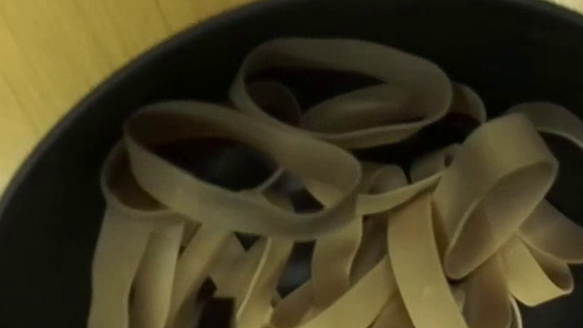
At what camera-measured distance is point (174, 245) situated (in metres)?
0.175

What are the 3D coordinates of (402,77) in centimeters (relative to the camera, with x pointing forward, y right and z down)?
(16.9, 2.6, -2.0)

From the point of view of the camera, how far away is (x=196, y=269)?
179 mm

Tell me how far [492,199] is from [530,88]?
0.027m

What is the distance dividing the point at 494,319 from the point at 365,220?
0.141ft

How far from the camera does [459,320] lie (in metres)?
0.169

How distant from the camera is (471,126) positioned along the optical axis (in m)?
0.180

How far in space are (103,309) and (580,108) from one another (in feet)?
0.418

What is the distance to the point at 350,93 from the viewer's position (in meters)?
0.176

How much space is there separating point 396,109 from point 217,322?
7.0cm

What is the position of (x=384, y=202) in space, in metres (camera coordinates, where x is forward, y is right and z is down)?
(0.174, 0.023, 0.010)

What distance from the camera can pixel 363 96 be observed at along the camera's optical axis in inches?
6.86

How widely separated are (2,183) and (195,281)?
0.203 ft

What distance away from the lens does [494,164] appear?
16.2cm

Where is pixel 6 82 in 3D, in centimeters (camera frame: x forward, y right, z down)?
(18.4, -7.4, -2.1)

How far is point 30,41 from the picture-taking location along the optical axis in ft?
0.595

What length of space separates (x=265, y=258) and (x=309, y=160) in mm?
33

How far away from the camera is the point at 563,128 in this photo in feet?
0.546
